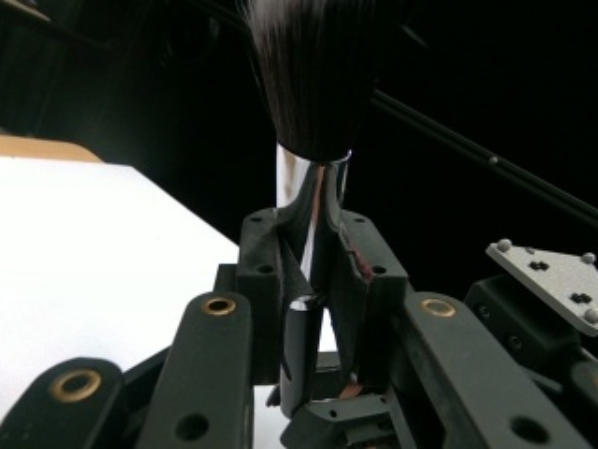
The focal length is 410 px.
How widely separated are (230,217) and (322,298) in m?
1.246

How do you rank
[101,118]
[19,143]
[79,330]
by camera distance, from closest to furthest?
[79,330] < [19,143] < [101,118]

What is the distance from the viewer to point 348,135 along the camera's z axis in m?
0.079

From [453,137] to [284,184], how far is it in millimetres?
1116

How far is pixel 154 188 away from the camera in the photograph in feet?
1.882

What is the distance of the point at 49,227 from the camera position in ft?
1.139

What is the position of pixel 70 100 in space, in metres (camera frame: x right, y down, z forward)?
(-0.791, -0.430, 1.333)

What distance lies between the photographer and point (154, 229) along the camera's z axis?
1.511 feet

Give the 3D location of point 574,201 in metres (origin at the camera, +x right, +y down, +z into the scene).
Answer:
(0.662, -0.056, 1.033)

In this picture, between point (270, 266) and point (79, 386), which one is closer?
point (79, 386)

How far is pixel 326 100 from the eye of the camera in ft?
0.237

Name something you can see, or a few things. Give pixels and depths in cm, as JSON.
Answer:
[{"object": "silver ferrule", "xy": [314, 201], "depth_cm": 8.5}]

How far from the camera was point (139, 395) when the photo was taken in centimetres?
6.2

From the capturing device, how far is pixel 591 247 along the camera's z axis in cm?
104.2

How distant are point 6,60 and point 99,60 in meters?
0.952

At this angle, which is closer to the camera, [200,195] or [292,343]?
[292,343]

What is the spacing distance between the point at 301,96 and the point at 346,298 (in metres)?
0.042

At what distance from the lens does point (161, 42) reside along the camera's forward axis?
1.411m
